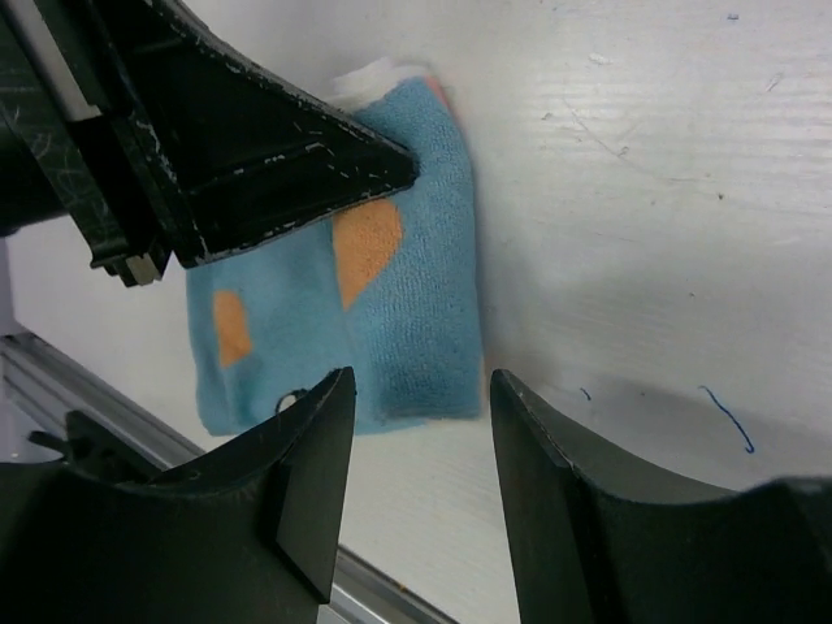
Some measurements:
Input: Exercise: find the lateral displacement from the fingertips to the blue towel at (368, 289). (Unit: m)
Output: 0.020 m left.
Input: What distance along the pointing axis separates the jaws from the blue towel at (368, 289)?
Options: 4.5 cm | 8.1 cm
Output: 4.5 cm
